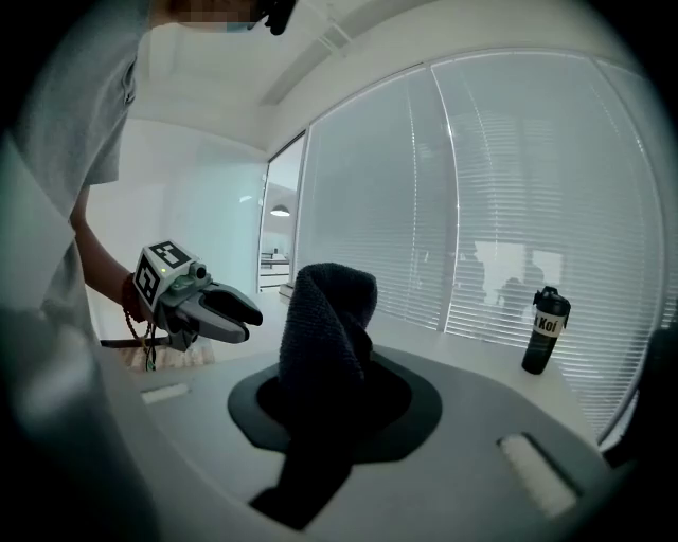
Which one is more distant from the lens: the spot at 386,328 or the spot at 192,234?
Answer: the spot at 192,234
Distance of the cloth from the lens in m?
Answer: 0.06 meters
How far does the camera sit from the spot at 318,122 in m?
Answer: 1.14 meters
